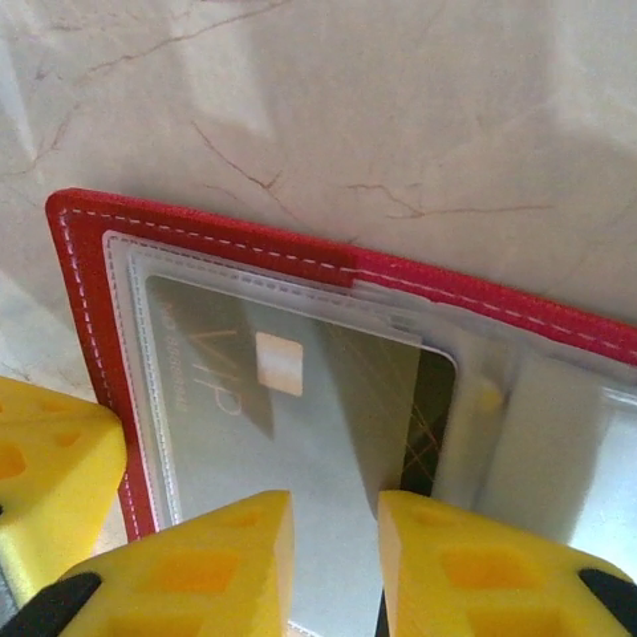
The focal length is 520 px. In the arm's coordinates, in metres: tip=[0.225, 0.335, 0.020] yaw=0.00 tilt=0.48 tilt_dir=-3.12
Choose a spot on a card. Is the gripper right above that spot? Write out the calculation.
Card: pixel (295, 412)
Going straight down, the gripper lands at: (350, 495)
Gap right in the image ~ -0.011 m
Gap up in the image ~ 0.016 m
Image right, in the arm's axes = (cos(yaw), sin(yaw)) = (cos(0.00), sin(0.00)) = (1.000, 0.000)
Image up, in the arm's axes = (-sin(yaw), cos(yaw)) = (0.000, 1.000)
Move = gap right * image right + gap up * image up = -0.011 * (1.000, 0.000) + 0.016 * (0.000, 1.000) = (-0.011, 0.016) m
Target = tip + move = (0.225, 0.335) + (-0.011, 0.016) = (0.214, 0.351) m
Length of the move = sqrt((-0.011)**2 + 0.016**2) = 0.019 m
Lined up (within 0.02 m)? 0.019 < 0.02, so yes
